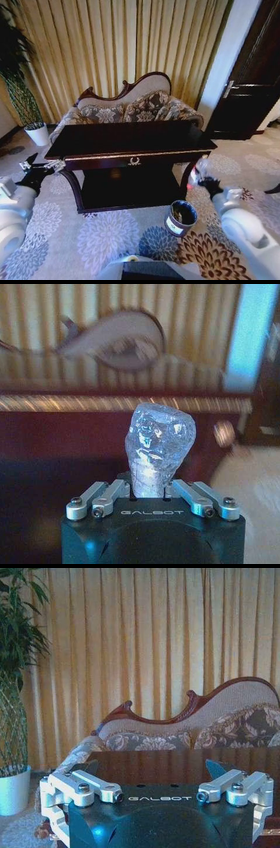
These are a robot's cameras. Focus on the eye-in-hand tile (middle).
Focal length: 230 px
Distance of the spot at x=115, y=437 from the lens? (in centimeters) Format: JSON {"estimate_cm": 46}
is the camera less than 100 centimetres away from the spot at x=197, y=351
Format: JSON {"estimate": false}
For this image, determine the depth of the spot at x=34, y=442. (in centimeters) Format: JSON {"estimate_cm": 44}
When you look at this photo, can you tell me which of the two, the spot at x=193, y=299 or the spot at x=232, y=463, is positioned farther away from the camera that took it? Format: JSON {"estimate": "spot at x=193, y=299"}
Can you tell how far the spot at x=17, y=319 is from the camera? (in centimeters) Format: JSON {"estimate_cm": 216}
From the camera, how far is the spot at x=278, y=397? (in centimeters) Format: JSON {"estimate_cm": 191}
